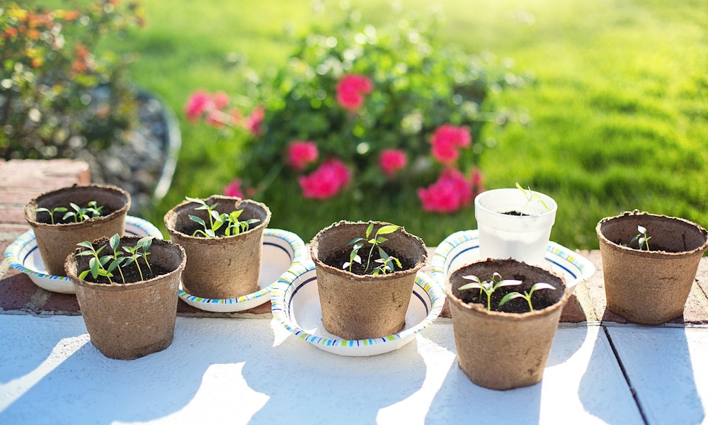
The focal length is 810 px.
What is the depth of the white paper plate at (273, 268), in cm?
68.0
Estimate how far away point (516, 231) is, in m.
0.621
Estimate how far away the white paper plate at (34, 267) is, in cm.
67.3
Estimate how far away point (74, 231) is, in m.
0.649
